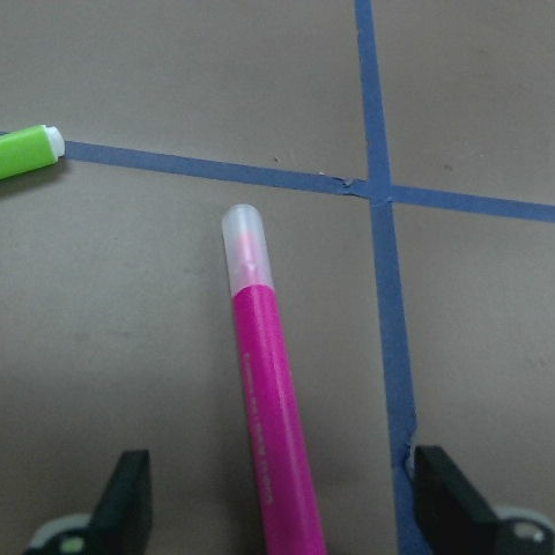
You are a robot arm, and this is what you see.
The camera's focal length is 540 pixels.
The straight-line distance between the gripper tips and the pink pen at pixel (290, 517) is 0.6 inches.
